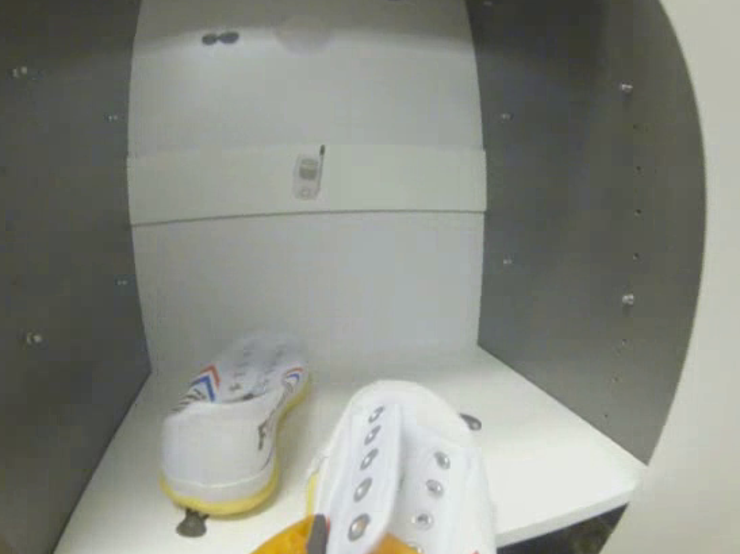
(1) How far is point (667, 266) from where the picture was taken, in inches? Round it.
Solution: 8in
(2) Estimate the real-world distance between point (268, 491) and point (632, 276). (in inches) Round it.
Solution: 10in
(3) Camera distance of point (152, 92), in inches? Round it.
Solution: 13in
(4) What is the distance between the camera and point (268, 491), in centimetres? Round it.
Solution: 19cm
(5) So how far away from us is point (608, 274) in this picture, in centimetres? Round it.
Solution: 27cm
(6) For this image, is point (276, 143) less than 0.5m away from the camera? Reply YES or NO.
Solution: YES
